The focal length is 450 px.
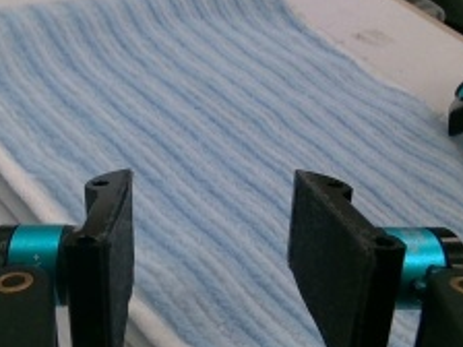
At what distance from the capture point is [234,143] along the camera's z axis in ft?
0.75

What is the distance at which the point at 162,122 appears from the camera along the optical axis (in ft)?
0.71

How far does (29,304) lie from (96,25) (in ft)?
0.69

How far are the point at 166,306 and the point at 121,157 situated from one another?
7.0 cm

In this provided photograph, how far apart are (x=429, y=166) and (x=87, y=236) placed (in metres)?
0.25

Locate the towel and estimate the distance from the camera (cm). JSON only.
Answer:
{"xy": [197, 114], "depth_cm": 23.3}

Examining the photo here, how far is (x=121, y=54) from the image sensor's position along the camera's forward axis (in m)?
0.24

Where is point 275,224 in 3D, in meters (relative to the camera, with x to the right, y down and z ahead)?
(0.019, 0.022, 0.199)

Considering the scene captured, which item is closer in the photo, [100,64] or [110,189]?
[110,189]

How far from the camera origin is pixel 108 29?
0.807 ft

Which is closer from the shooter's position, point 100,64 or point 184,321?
point 184,321

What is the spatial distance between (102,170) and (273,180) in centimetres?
8.4

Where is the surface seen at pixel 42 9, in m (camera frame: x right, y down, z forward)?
(-0.095, -0.083, 0.217)

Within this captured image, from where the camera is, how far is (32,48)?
0.696ft

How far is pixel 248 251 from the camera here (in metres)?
0.18

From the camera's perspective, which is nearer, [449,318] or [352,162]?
[449,318]

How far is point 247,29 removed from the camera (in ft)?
1.06

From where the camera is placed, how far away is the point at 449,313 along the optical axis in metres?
0.07
